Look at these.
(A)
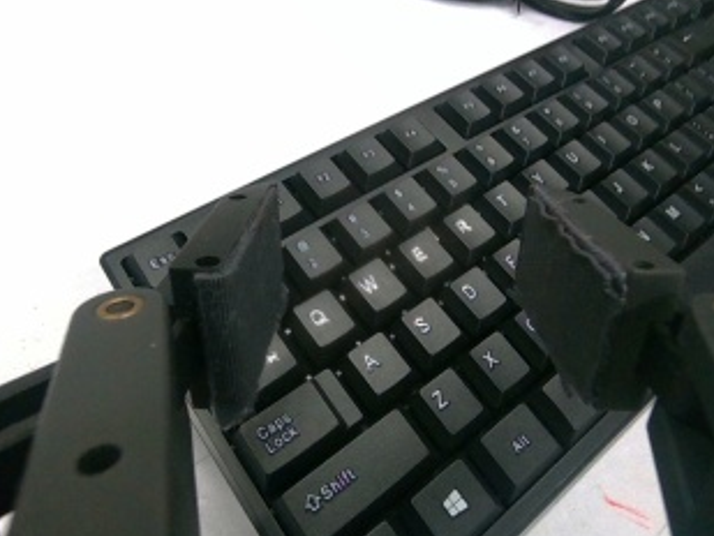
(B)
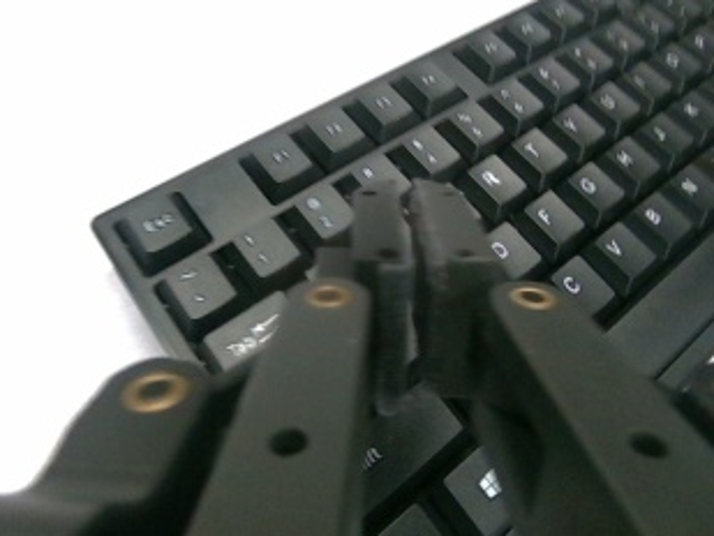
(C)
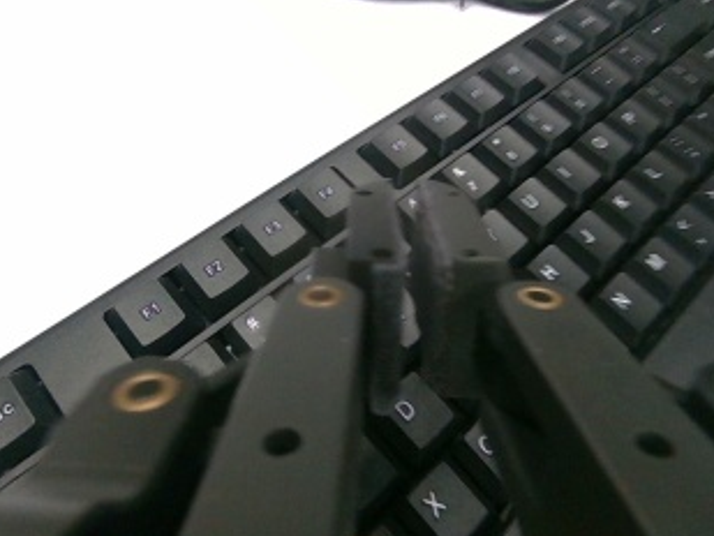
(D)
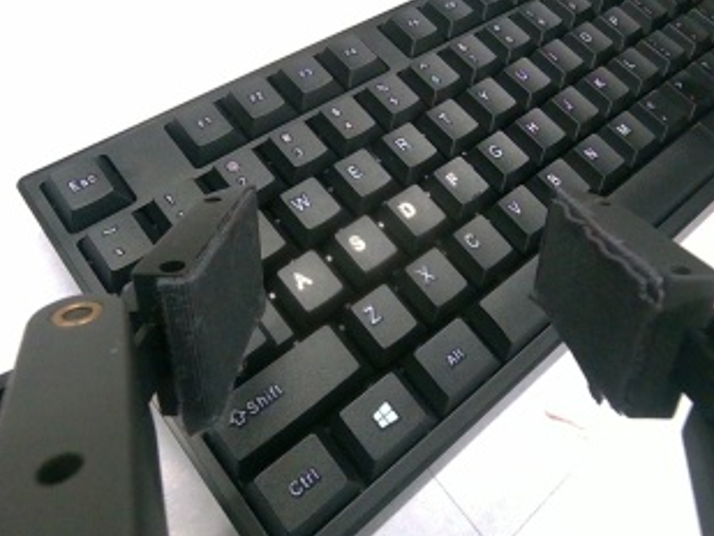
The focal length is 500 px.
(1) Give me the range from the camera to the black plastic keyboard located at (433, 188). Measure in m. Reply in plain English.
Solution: Somewhere near 0.151 m.
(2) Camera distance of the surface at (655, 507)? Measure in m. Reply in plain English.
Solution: I'd estimate 0.133 m.
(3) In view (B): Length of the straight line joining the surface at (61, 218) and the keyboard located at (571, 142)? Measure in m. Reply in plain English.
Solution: They're about 0.157 m apart.
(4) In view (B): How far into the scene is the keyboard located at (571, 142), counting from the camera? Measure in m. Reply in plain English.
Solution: I'd say 0.154 m.
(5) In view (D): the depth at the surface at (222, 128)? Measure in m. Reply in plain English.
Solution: Roughly 0.148 m from the viewpoint.
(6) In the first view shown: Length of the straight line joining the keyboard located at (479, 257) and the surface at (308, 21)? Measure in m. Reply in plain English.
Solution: About 0.154 m apart.
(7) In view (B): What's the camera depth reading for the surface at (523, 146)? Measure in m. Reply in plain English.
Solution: 0.150 m from the camera.
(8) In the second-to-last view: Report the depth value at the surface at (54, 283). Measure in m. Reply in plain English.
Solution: Approximately 0.145 m.
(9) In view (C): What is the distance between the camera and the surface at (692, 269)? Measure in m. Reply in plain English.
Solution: About 0.141 m.
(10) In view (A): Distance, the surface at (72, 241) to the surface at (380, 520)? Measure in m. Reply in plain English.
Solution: Roughly 0.130 m.
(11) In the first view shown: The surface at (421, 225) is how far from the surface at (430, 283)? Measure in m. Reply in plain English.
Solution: About 0.022 m, straight-line.
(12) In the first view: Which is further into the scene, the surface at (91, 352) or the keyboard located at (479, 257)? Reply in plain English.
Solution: The keyboard located at (479, 257) is deeper.
